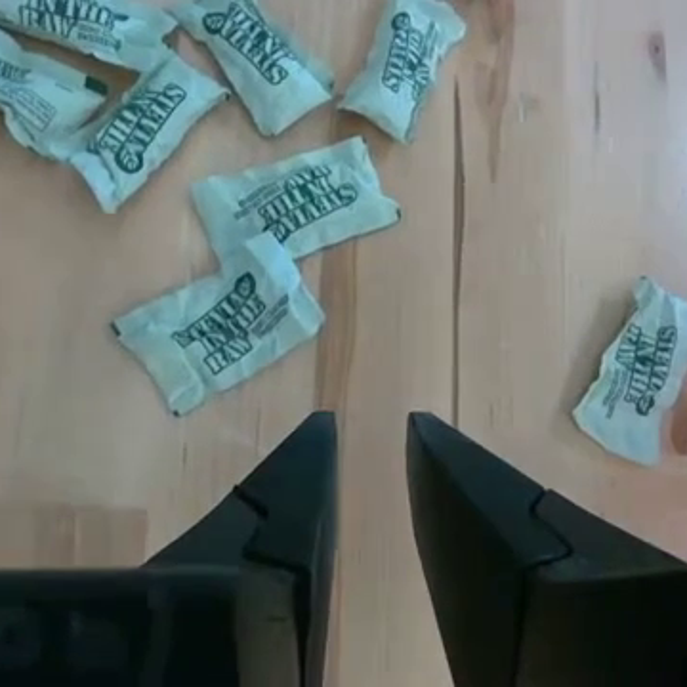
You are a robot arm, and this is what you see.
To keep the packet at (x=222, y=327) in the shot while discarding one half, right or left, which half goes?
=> right
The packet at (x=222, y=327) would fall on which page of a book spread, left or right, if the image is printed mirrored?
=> right
